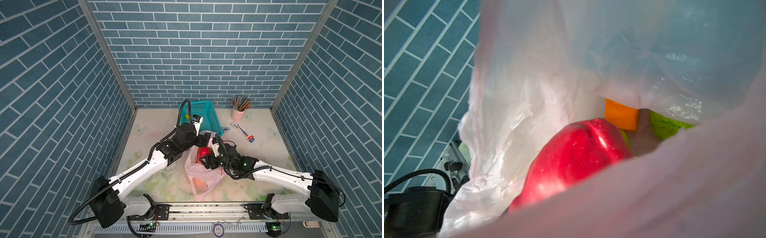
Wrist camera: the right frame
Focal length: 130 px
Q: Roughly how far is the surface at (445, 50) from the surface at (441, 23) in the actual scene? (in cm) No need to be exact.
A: 7 cm
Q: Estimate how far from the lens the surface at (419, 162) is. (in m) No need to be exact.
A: 0.47 m
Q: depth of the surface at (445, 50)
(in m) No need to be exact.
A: 0.43 m
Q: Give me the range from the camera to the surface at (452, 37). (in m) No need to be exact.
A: 0.43 m
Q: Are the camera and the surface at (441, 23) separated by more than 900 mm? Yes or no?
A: no
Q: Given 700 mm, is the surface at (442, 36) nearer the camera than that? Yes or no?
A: yes
